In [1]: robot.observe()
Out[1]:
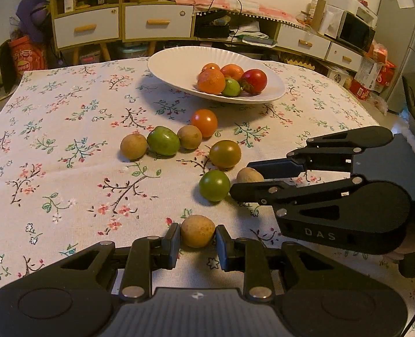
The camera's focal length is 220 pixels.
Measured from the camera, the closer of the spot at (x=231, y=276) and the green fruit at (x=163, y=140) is the spot at (x=231, y=276).
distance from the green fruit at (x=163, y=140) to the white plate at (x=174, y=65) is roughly 180 millimeters
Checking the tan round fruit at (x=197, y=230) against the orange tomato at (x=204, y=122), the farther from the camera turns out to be the orange tomato.
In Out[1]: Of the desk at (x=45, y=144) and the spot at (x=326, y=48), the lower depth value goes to the desk at (x=45, y=144).
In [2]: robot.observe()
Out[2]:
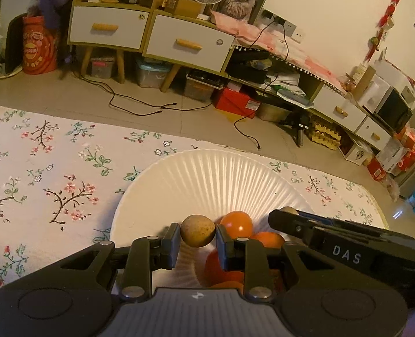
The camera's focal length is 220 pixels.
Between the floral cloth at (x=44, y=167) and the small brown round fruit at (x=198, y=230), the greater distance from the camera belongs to the floral cloth.
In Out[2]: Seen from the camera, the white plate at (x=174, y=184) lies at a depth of 184 millimeters.
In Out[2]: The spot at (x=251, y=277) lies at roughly 67 millimeters from the camera.
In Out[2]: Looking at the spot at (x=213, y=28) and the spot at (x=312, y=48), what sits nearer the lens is the spot at (x=213, y=28).
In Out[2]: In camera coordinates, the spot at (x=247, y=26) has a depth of 854 millimeters.
